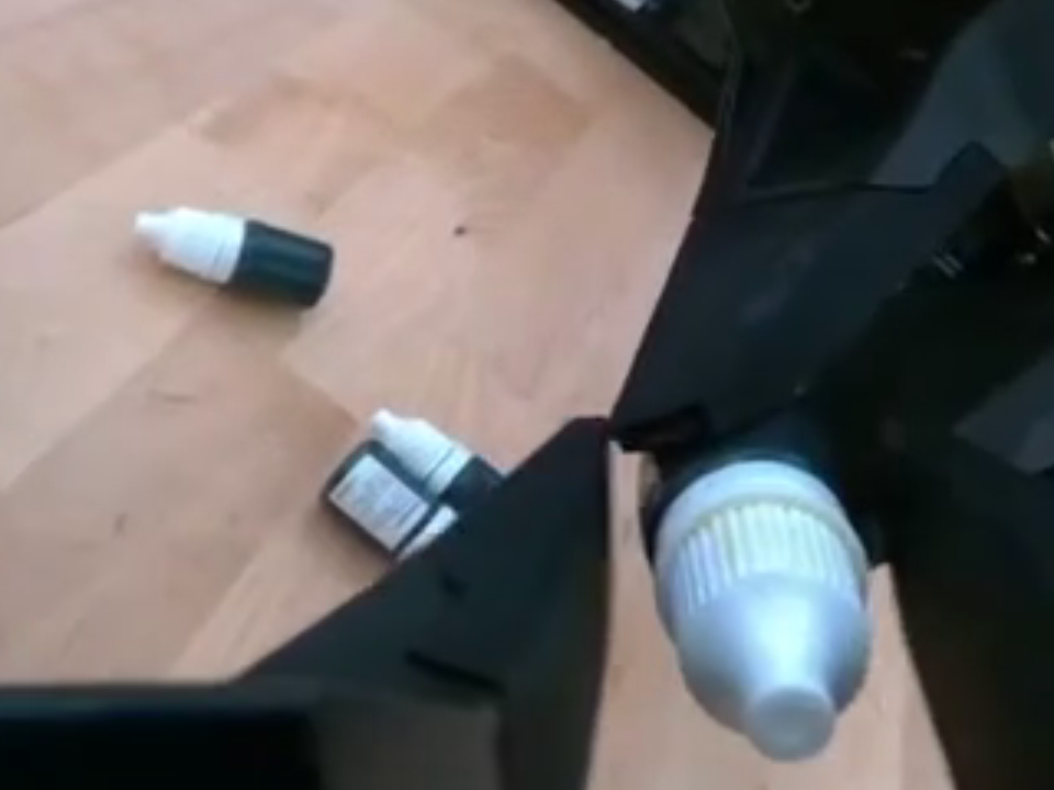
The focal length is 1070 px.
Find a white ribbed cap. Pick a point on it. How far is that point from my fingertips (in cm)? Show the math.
Where the fingertips would meet: at (743, 456), depth ~ 11.0 cm
White ribbed cap: at (755, 594), depth ~ 8.5 cm
Forward = object depth - fingertip depth = 8.5 - 11.0 = -2.5 cm
Right of the fingertips ~ -0.1 cm
Down from the fingertips ~ 0.7 cm
Straight-line distance = sqrt(forward**2 + right**2 + down**2) = sqrt((-2.5)**2 + (-0.1)**2 + 0.7**2) = 2.6 cm
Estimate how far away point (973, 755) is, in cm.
8.4
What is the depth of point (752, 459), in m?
0.098
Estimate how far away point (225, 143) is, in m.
0.311
